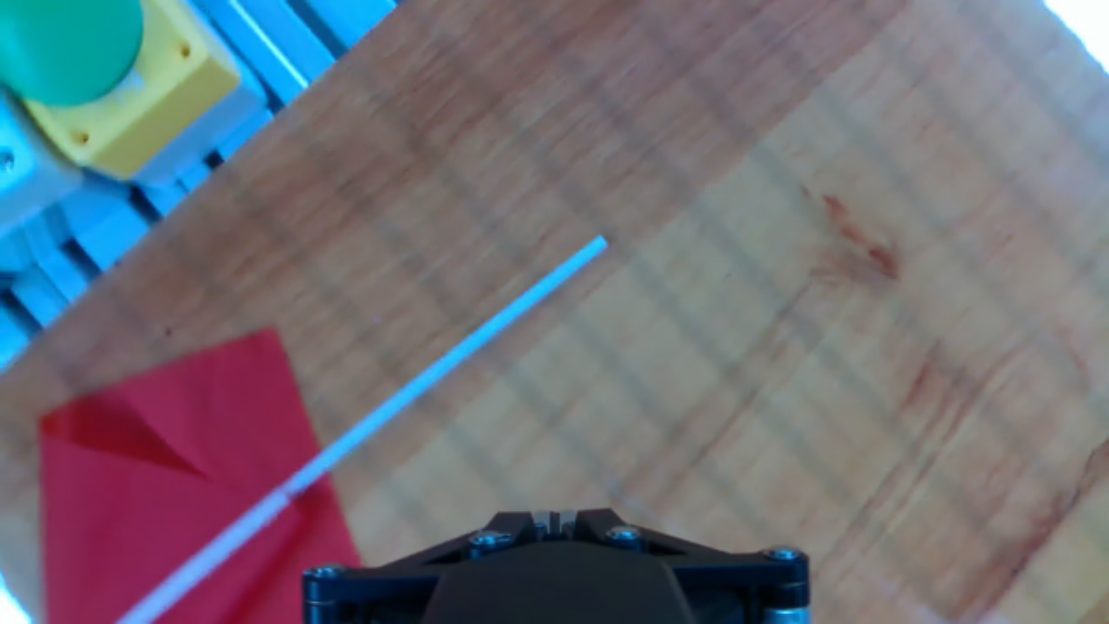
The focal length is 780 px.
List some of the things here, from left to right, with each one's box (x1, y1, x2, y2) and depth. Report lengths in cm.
- green ball: [0, 0, 142, 106], 29.9 cm
- yellow plastic block: [26, 0, 243, 180], 31.3 cm
- red paper envelope: [40, 331, 359, 624], 38.1 cm

